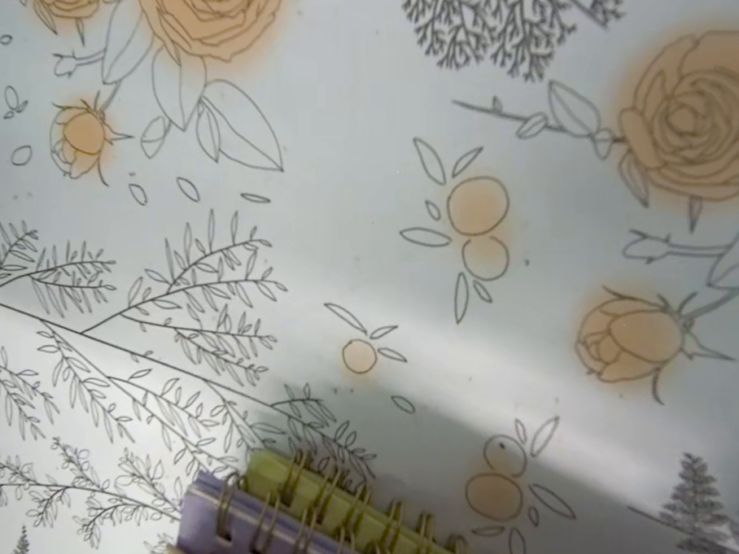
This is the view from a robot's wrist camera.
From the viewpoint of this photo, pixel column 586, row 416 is 11.2 cm away.
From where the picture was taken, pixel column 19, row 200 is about 15.7 cm away.
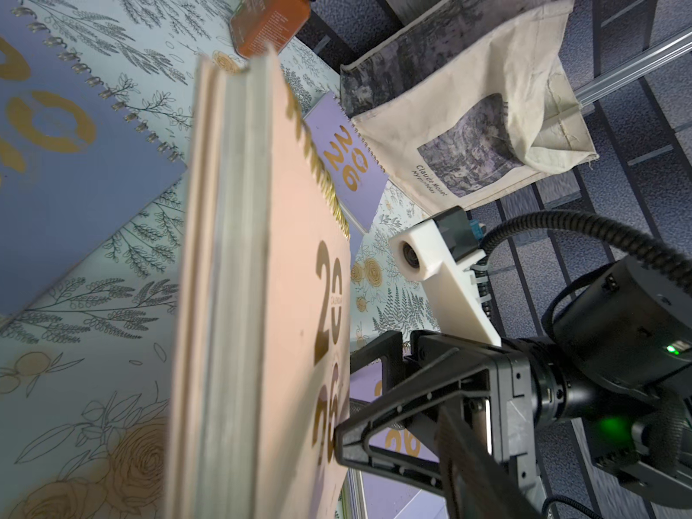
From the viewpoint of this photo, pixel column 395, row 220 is 50.4 cm away.
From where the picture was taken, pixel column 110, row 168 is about 19.5 cm away.
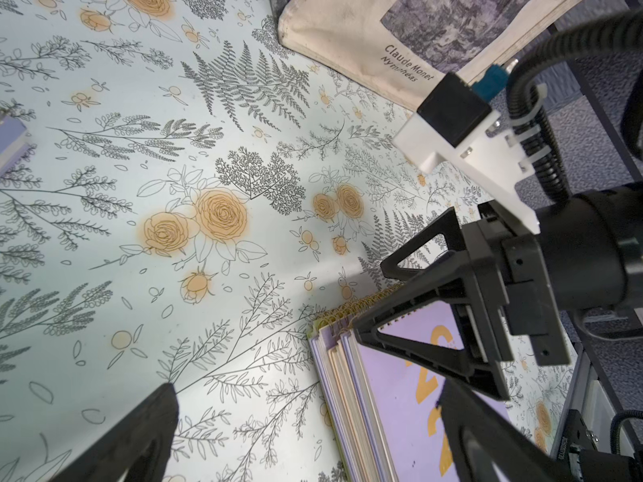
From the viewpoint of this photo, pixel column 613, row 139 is 53.5 cm away.
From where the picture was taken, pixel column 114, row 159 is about 17.0 cm away.
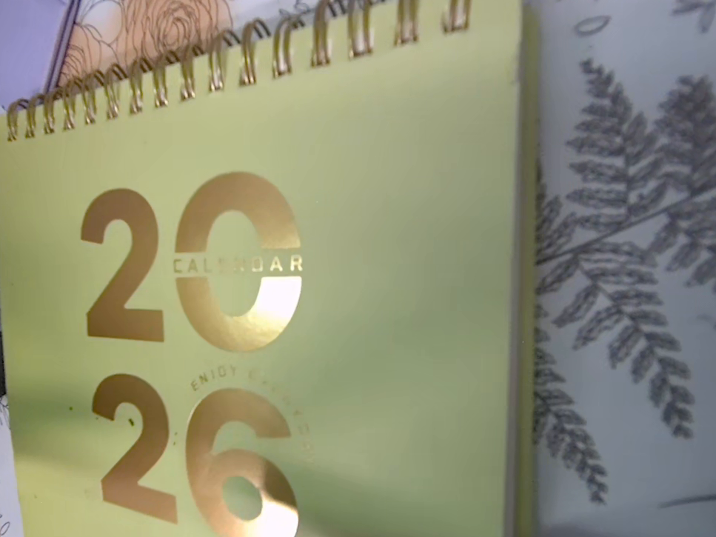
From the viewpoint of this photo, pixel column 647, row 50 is 9.2 cm away.
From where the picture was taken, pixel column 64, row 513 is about 13.9 cm away.
